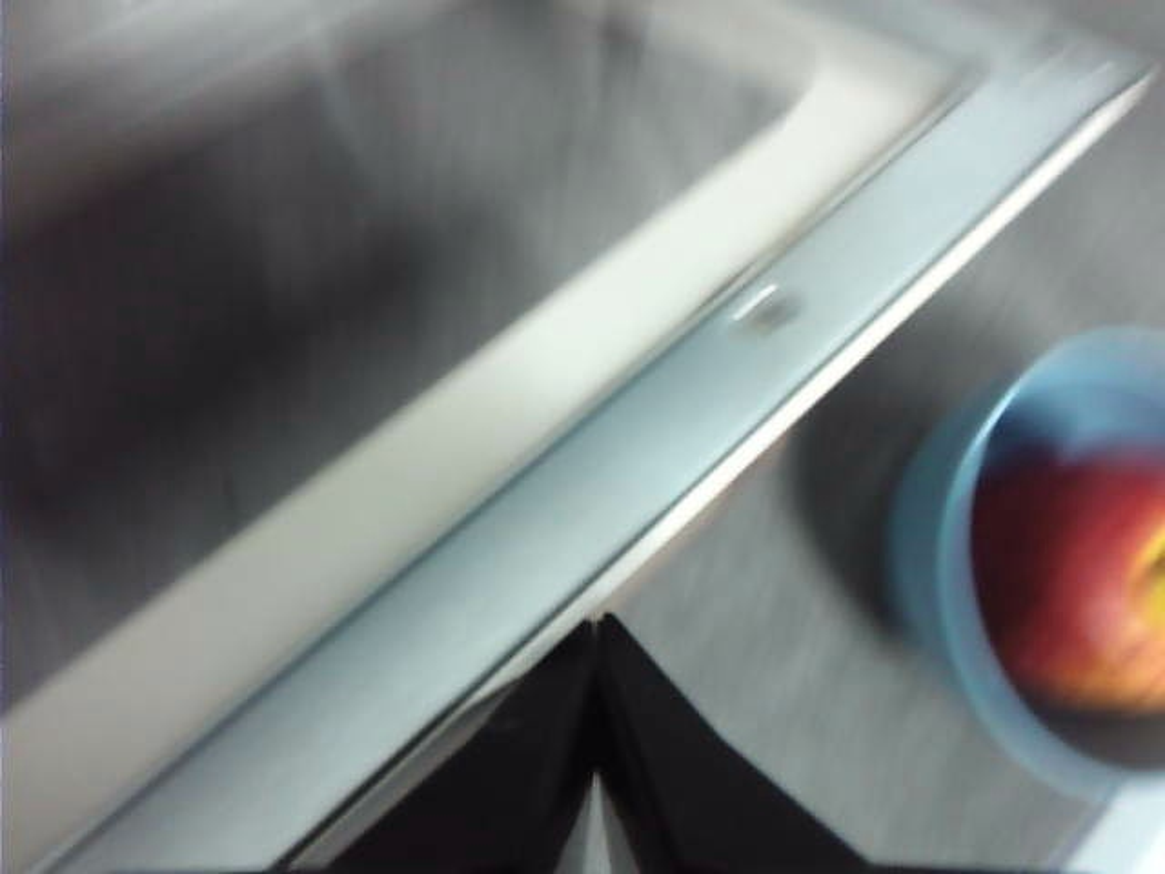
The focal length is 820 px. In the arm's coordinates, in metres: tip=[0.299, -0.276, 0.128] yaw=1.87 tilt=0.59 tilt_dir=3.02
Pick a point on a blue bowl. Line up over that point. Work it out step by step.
Blue bowl: pixel (1089, 399)
Spot straight below the gripper: (494, 611)
Gap right in the picture ≈ 0.172 m
Gap up in the picture ≈ 0.061 m
Picture right, in the arm's axes = (cos(yaw), sin(yaw)) = (cos(1.87), sin(1.87)) = (-0.295, 0.956)
Picture up, in the arm's axes = (-sin(yaw), cos(yaw)) = (-0.956, -0.295)
Move = gap right · picture right + gap up · picture up = 0.172 · (-0.295, 0.956) + 0.061 · (-0.956, -0.295) = (-0.109, 0.146) m
Goal = tip + move = (0.299, -0.276) + (-0.109, 0.146) = (0.190, -0.130) m
Distance to move = √((-0.109)² + 0.146²) = 0.182 m
Already lined up (within 0.02 m)? 0.182 ≥ 0.02, so no
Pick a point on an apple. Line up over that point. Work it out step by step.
Apple: pixel (1065, 532)
Spot straight below the gripper: (494, 611)
Gap right in the picture ≈ 0.146 m
Gap up in the picture ≈ 0.021 m
Picture right, in the arm's axes = (cos(yaw), sin(yaw)) = (cos(1.87), sin(1.87)) = (-0.295, 0.956)
Picture up, in the arm's axes = (-sin(yaw), cos(yaw)) = (-0.956, -0.295)
Move = gap right · picture right + gap up · picture up = 0.146 · (-0.295, 0.956) + 0.021 · (-0.956, -0.295) = (-0.063, 0.133) m
Goal = tip + move = (0.299, -0.276) + (-0.063, 0.133) = (0.236, -0.143) m
Distance to move = √((-0.063)² + 0.133²) = 0.147 m
Already lined up (within 0.02 m)? 0.147 ≥ 0.02, so no
